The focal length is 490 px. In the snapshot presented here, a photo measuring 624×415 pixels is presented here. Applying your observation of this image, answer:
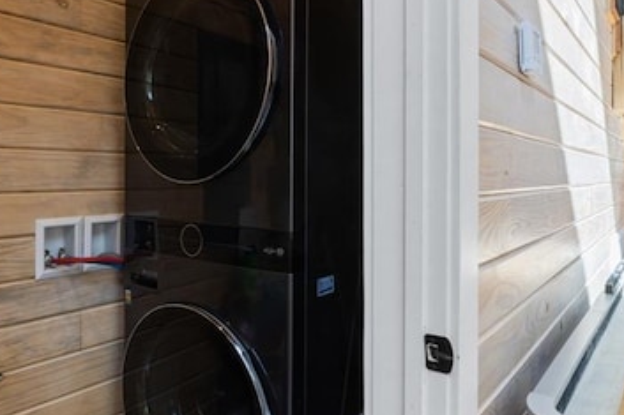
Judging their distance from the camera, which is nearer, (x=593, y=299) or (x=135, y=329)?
(x=135, y=329)

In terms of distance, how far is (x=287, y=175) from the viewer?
1067 mm

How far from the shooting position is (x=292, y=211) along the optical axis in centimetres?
107

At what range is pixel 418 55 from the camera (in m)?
0.74

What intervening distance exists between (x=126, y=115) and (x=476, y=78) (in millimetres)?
1072

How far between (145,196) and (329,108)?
0.60 metres

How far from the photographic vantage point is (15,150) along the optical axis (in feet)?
4.06

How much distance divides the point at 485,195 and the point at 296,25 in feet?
1.79

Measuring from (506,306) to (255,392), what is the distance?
567 mm

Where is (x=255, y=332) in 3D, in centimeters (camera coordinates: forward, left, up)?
(112, 13, -28)

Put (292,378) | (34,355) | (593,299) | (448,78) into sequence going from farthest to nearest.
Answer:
(593,299), (34,355), (292,378), (448,78)

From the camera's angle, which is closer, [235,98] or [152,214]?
[235,98]

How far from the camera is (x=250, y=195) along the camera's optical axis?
3.71 feet

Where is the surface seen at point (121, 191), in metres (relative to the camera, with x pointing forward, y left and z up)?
(1.51, 0.61, 0.05)

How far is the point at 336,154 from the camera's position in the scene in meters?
1.19

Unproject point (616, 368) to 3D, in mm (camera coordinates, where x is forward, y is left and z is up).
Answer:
(1121, -655, -345)

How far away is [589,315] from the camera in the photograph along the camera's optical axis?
156cm

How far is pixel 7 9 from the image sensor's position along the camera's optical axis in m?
1.20

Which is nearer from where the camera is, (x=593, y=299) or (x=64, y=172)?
(x=64, y=172)

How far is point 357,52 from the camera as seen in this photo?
1.25 m

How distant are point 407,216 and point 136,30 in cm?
104

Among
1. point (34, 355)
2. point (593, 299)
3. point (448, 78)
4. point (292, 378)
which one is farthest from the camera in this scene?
point (593, 299)

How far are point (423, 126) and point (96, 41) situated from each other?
44.1 inches
